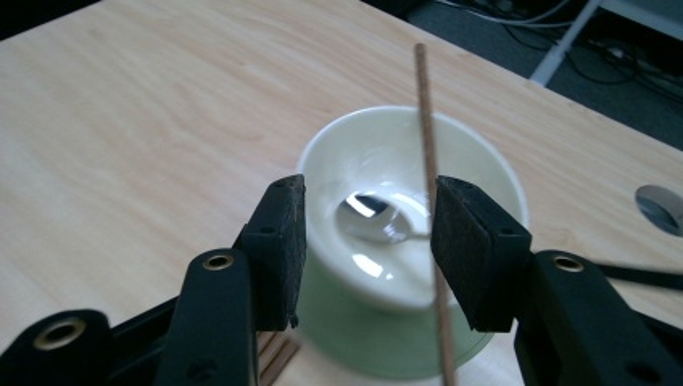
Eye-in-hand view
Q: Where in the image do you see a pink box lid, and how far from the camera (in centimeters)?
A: I'd need a view that shows the pink box lid, and this one doesn't.
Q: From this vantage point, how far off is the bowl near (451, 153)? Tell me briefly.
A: Maybe 22 cm.
